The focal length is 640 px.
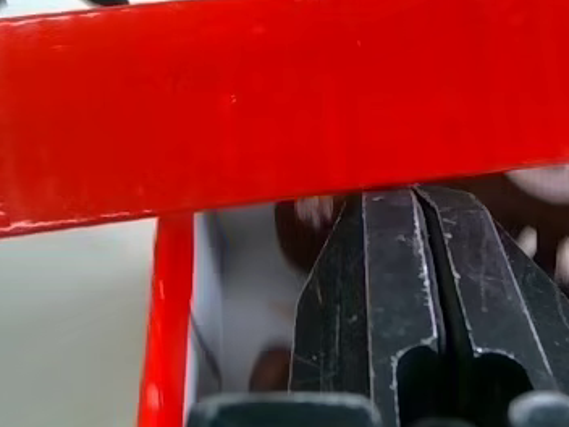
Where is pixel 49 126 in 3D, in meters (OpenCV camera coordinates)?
(-0.032, -0.012, 0.090)

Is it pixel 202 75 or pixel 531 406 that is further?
pixel 202 75

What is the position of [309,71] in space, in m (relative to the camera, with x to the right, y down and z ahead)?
(0.004, -0.020, 0.089)

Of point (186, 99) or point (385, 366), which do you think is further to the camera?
point (186, 99)

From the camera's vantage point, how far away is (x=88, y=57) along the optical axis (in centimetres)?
9.1

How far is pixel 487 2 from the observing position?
0.288ft

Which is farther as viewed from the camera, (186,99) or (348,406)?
(186,99)

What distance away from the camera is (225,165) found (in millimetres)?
89

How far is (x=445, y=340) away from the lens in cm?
6.1

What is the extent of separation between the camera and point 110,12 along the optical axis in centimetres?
9.2

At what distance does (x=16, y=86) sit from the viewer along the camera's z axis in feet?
0.299

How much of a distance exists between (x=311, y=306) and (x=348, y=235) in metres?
0.011

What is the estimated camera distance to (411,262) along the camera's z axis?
67 millimetres

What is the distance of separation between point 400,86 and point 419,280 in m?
0.034

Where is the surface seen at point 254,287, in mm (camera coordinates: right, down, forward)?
(-9, 24, 212)

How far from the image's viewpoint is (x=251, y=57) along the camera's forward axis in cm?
8.9

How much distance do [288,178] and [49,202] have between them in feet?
0.106

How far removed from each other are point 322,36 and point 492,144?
28mm

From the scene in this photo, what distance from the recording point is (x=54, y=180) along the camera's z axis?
0.090 metres
